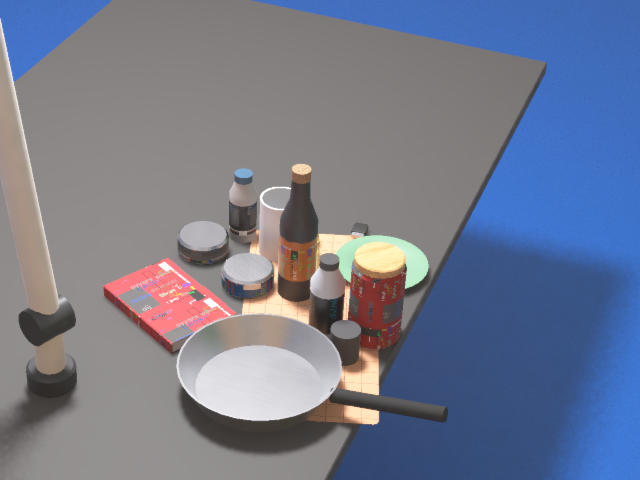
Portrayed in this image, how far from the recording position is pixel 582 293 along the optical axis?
134.69 inches

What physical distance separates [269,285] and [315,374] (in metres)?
0.212

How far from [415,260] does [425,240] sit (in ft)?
0.260

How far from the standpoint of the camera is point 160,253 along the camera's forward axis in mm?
2311

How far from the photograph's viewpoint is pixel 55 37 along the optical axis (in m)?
4.397

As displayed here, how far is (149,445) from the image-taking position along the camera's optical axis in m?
1.938

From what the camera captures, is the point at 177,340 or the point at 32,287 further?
the point at 177,340

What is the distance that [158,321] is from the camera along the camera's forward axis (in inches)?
83.93

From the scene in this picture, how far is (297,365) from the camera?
2.087 meters

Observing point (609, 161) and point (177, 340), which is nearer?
point (177, 340)

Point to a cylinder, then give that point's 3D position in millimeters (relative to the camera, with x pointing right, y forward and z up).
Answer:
(346,340), at (39, 2069, -149)

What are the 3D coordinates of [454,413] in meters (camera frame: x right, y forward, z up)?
(0.294, 3.040, -0.379)

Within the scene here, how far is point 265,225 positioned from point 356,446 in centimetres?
82.6

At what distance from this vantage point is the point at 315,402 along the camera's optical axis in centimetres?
202.1

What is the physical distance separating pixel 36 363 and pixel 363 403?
0.473 meters

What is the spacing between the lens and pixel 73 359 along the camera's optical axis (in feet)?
6.662

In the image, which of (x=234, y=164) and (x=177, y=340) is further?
(x=234, y=164)

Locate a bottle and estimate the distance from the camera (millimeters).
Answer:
(326,294), 2089 millimeters

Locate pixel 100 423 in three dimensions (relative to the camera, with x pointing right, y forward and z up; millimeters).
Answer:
(-310, 1969, -259)
